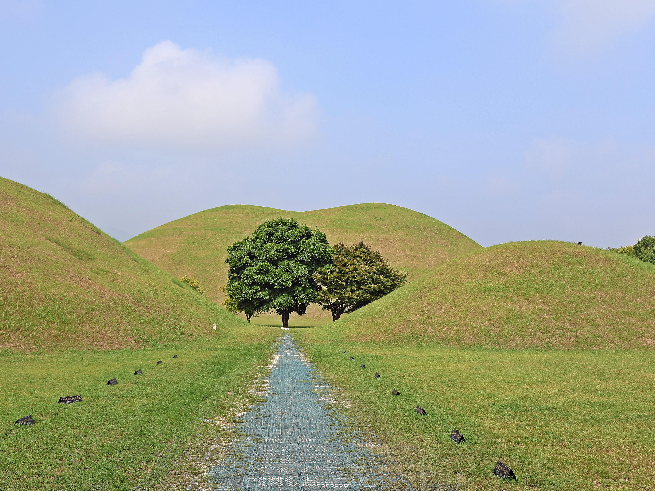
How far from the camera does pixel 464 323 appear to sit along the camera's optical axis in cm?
3691

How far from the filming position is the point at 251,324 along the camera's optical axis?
56.5 m

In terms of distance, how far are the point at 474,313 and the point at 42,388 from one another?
32540 millimetres

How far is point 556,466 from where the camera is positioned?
8438mm

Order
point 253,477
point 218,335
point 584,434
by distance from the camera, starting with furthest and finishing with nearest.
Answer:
1. point 218,335
2. point 584,434
3. point 253,477

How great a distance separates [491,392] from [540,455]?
7.04 metres

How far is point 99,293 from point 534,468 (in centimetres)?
3555

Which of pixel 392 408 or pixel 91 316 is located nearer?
pixel 392 408

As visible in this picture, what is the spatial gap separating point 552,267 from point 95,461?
44.8 meters

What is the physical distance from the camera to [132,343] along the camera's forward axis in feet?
99.5

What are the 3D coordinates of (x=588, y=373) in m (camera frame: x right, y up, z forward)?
(12.83, -6.27, 21.22)

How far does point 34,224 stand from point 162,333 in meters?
20.2

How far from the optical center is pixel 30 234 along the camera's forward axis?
39.8 metres

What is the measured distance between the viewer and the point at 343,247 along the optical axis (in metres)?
70.1

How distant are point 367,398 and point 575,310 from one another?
3014 cm

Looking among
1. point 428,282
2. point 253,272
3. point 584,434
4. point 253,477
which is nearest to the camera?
point 253,477

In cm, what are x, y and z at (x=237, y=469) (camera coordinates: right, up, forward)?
(-167, -415, 800)

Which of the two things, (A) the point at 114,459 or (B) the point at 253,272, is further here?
(B) the point at 253,272

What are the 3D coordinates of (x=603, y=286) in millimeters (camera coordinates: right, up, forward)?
(25728, -3848, 40375)

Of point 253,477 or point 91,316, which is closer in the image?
point 253,477

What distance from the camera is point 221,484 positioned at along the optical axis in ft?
24.0

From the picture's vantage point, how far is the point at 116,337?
30.4m

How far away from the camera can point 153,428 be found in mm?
10500
